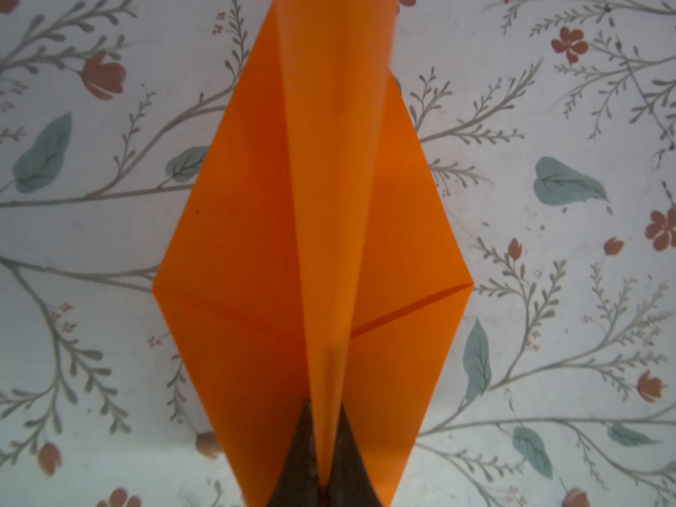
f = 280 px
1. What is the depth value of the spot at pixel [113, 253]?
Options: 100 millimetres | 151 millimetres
100 millimetres
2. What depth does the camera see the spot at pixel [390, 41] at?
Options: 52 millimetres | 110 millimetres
110 millimetres
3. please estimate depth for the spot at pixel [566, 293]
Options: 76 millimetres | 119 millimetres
119 millimetres
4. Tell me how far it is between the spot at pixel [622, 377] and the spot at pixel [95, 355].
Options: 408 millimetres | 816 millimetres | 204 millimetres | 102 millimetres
204 millimetres
